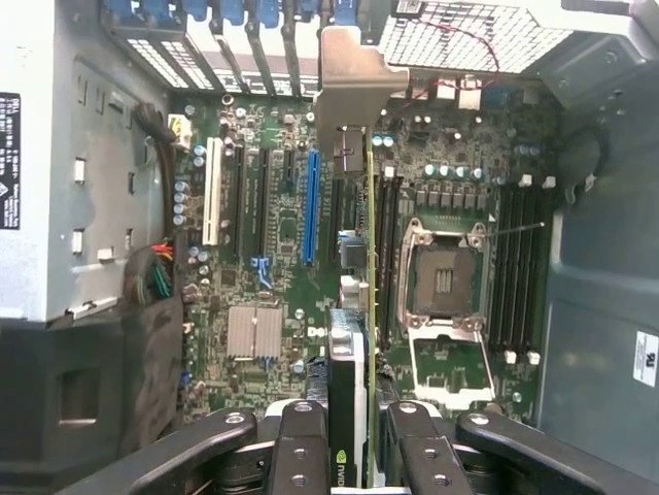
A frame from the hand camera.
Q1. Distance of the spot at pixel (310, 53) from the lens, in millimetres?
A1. About 249 mm

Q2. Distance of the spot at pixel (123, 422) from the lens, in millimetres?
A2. About 234 mm

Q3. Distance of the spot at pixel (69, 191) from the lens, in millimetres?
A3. About 210 mm

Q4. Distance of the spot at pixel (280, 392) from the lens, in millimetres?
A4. About 348 mm

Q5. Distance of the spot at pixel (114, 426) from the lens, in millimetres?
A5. About 228 mm

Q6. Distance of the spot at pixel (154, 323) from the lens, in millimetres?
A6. About 267 mm

